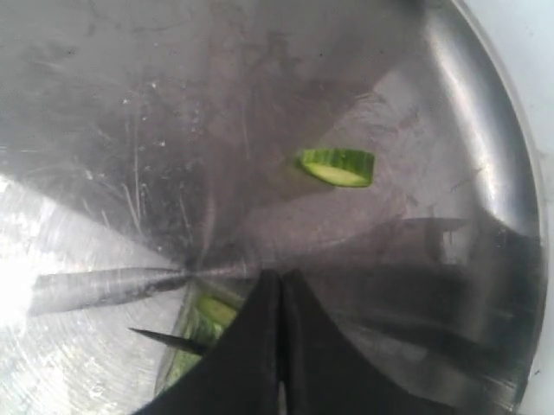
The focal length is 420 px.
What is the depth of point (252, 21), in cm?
14.1
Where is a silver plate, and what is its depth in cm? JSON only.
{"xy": [157, 118], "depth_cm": 13.5}
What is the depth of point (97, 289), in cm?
13.3
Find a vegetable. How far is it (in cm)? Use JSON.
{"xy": [344, 168], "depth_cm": 13.3}
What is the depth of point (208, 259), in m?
0.141
